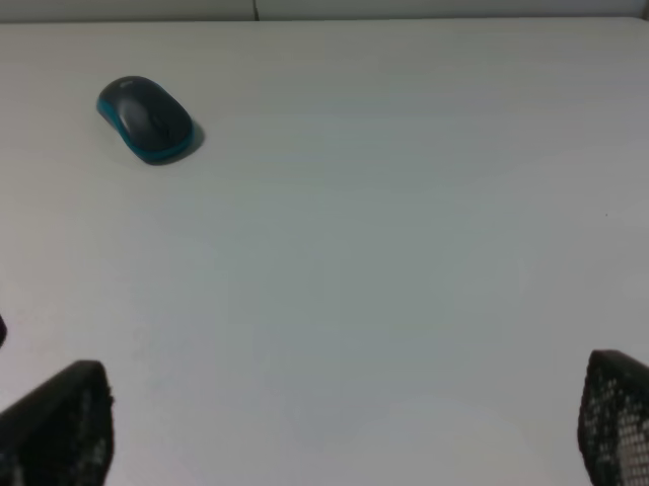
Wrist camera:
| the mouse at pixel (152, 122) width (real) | 0.077 meters. |
